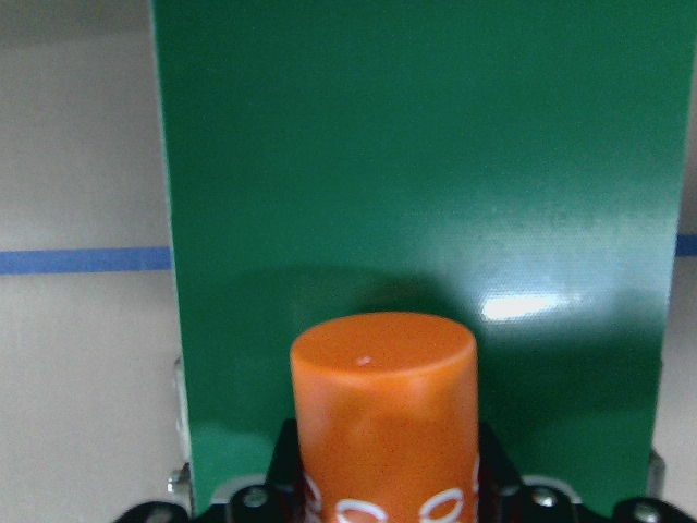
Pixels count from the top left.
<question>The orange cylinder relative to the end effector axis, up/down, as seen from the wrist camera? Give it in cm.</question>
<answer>Up by 3.4 centimeters</answer>
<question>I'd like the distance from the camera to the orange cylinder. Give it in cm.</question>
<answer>Around 11.8 centimeters</answer>
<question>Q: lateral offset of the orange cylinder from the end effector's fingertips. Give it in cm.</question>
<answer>Left by 0.4 centimeters</answer>
